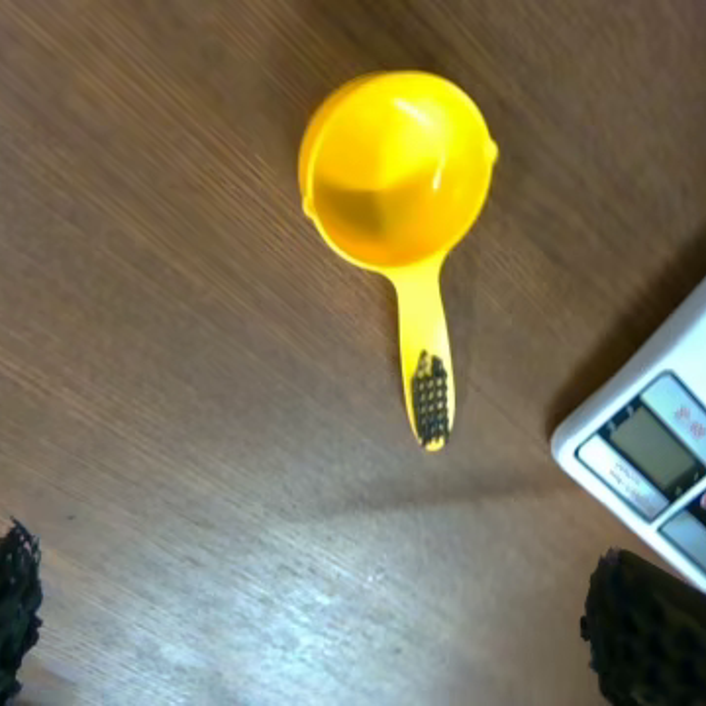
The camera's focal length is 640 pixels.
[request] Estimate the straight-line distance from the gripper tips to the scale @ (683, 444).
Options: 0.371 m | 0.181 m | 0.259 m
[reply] 0.259 m
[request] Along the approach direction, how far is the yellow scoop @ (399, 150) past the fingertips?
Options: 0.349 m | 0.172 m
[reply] 0.172 m
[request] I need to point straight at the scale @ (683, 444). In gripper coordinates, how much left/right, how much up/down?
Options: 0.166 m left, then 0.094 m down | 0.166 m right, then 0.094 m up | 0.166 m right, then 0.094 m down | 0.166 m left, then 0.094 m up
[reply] 0.166 m right, then 0.094 m down
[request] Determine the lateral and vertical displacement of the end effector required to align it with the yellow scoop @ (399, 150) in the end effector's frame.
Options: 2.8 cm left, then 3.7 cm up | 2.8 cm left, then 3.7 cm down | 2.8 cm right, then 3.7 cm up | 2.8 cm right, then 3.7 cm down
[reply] 2.8 cm right, then 3.7 cm up
